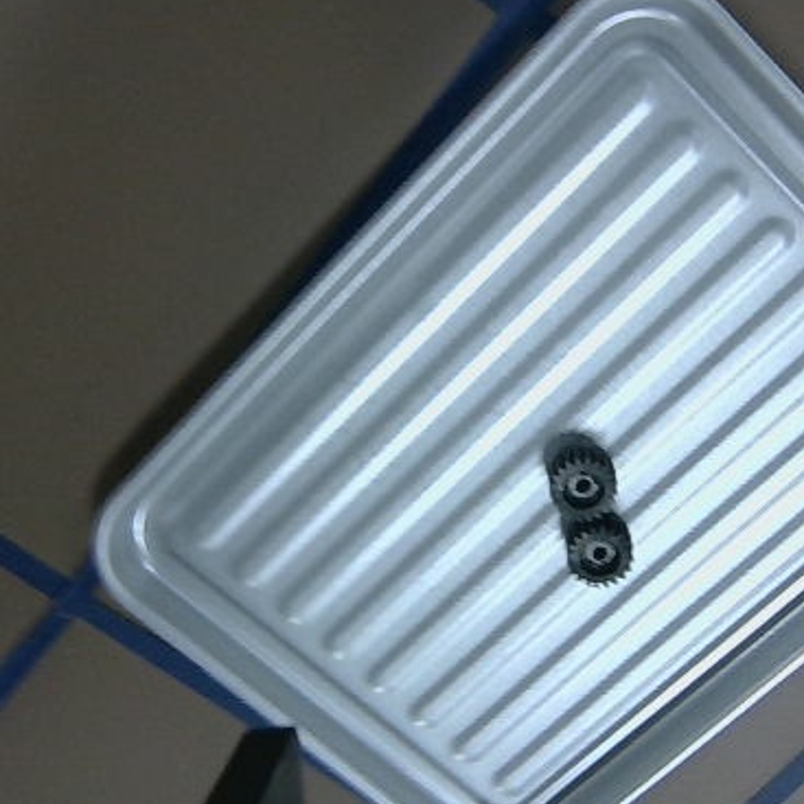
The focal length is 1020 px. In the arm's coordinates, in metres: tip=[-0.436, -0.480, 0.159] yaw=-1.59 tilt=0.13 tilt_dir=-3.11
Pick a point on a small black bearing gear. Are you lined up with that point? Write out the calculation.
Small black bearing gear: at (601, 544)
Where the gripper would land: (563, 431)
Error right in the image ≈ 0.011 m
Error up in the image ≈ -0.036 m
Image right, in the arm's axes = (cos(yaw), sin(yaw)) = (cos(-1.59), sin(-1.59)) = (-0.019, -1.000)
Image up, in the arm's axes = (-sin(yaw), cos(yaw)) = (1.000, -0.019)
Move = error right * image right + error up * image up = 0.011 * (-0.019, -1.000) + (-0.036) * (1.000, -0.019) = (-0.036, -0.010) m
New position = tip + move = (-0.436, -0.480) + (-0.036, -0.010) = (-0.472, -0.490) m
Length of the move = sqrt((-0.036)^2 + (-0.010)^2) = 0.037 m
Lined up (within 0.02 m)? 0.037 >= 0.02, so no
